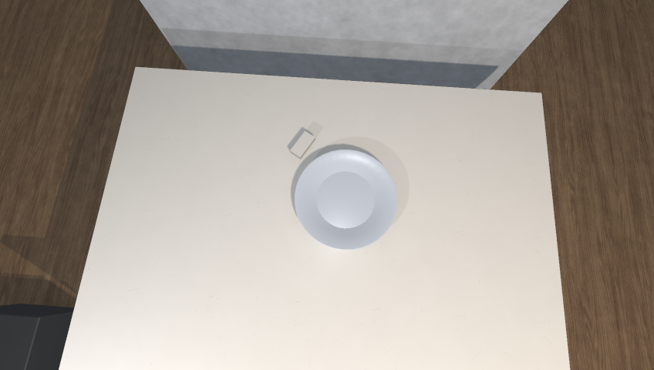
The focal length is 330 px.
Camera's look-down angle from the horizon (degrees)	75
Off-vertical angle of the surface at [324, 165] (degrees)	71
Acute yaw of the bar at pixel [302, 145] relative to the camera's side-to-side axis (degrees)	55
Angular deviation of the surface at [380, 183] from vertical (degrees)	71
